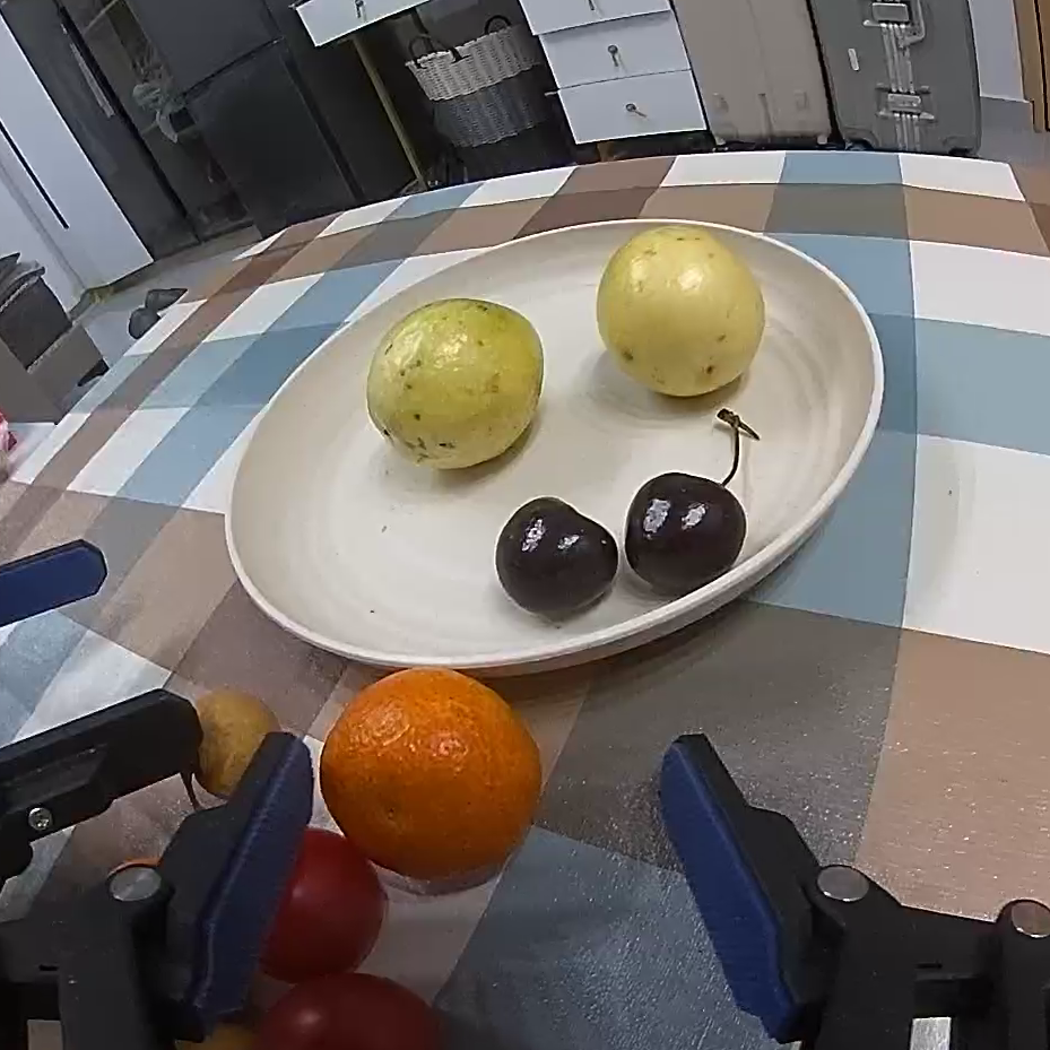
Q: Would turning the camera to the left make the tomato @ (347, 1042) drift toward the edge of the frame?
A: no
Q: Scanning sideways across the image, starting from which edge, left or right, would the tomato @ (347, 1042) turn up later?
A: right
